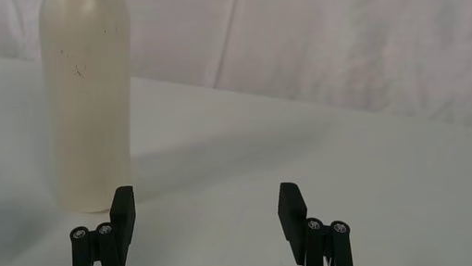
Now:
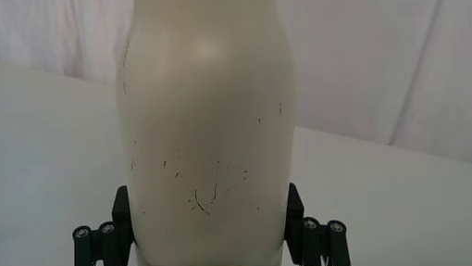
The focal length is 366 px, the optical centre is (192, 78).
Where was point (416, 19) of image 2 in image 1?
[223, 3]
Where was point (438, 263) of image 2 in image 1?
[221, 137]
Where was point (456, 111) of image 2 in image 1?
[249, 63]
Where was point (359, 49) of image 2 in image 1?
[191, 23]
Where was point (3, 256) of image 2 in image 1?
out of view
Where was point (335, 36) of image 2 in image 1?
[175, 13]
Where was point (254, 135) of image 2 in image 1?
[106, 33]
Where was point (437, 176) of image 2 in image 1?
[233, 100]
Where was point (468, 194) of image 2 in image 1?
[247, 107]
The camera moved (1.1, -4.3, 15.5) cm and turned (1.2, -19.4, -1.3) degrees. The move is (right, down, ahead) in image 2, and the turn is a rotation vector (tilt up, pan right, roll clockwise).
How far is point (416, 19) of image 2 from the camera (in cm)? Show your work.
Same point in image 1: (223, 3)
Lens distortion: small
Corrected for the turn = (223, 3) rotated by (-1.2, 19.4, 1.3) degrees = (358, 7)
Disparity in x = 358 − 416 = -58 px
Pixels from centre = 358 − 192 = 166 px
Depth = (focal length × move right − pixels from centre × move ahead) / disparity = (366 × 1.1 − 166 × 15.5) / (-58) = (402.6 − 2573) / (-58) = -2170.4 / (-58) = 37.4 cm
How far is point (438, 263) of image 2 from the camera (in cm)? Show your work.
Same point in image 1: (221, 137)
Lens distortion: small
Corrected for the turn = (221, 137) rotated by (-1.2, 19.4, 1.3) degrees = (353, 153)
Disparity in y = 153 − 263 = -110 px
Pixels from centre = 153 − 78 = 75 px
Depth = (focal length × move down − pixels from centre × move ahead) / disparity = (366 × (-4.3) − 75 × 15.5) / (-110) = (-1573.8 − 1162.5) / (-110) = -2736.3 / (-110) = 24.9 cm
